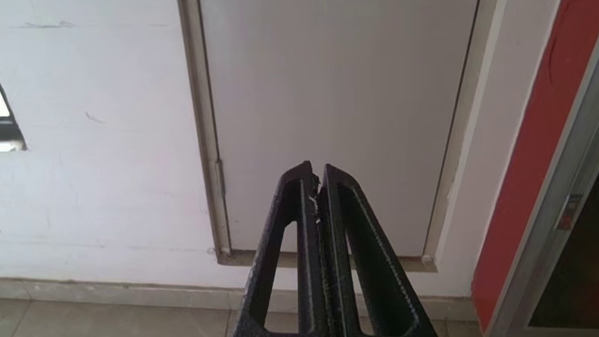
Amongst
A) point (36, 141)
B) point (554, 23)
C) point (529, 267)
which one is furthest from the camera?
point (36, 141)

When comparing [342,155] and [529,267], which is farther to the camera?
[342,155]

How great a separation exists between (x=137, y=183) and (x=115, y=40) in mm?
347

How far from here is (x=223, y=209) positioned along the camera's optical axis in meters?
1.249

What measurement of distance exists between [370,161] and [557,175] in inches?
15.12

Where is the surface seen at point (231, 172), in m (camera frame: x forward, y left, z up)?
(1.183, 0.157, -0.010)

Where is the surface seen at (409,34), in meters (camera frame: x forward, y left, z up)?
(0.974, -0.202, 0.246)

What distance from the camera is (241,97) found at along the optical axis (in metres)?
1.065

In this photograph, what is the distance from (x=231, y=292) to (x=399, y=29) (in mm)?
812

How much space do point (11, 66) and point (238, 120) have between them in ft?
1.546

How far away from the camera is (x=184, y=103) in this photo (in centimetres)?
104.8

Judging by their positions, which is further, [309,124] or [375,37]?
[309,124]

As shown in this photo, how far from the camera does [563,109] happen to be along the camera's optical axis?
85.7 centimetres

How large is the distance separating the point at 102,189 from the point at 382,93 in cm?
68.2

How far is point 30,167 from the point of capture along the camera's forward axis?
116.9 centimetres

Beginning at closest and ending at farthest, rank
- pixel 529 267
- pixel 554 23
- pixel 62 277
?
pixel 554 23
pixel 529 267
pixel 62 277

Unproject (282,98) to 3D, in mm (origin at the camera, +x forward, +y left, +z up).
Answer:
(1063, 35, 142)

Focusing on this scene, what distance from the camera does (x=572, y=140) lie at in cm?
84.0

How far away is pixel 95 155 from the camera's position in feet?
3.725

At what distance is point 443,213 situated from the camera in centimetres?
121.7

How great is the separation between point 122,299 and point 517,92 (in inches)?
44.52

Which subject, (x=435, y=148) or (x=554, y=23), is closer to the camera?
(x=554, y=23)

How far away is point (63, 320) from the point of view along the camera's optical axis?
4.559 feet
